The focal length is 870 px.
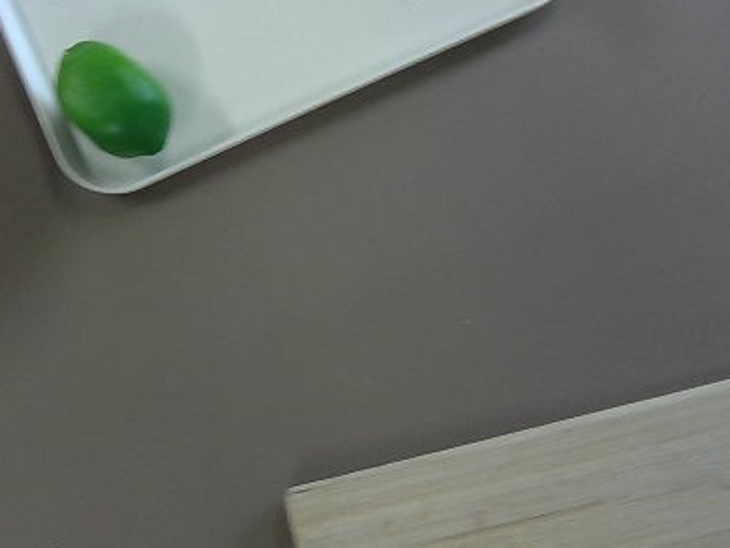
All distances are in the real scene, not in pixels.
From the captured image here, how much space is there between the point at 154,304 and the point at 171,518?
0.109 metres

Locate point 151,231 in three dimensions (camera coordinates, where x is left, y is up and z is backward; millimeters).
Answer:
(116, 23, -464)

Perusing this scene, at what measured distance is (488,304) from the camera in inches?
18.25

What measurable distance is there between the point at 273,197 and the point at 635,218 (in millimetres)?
191

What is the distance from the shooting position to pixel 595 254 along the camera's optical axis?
0.469m

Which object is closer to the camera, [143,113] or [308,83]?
[143,113]

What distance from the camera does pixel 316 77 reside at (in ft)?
1.566

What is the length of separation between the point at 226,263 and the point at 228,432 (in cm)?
8.8

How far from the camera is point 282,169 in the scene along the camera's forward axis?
47.1cm

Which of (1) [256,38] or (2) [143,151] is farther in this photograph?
(1) [256,38]

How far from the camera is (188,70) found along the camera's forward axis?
47.6cm

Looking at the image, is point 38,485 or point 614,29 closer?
point 38,485

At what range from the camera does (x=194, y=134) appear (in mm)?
471

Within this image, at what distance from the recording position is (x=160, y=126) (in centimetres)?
44.2

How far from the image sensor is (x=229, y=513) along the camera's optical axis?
0.444 meters

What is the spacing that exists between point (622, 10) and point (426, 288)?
0.623ft

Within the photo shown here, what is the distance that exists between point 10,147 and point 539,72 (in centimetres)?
29.7

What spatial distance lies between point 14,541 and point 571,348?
0.987ft

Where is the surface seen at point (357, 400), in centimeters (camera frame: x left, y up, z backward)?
(0.4, -6.5, -45.4)

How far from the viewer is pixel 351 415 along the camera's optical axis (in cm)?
45.3

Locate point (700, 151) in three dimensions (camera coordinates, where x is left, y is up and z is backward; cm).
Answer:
(-17.7, 6.6, -47.9)
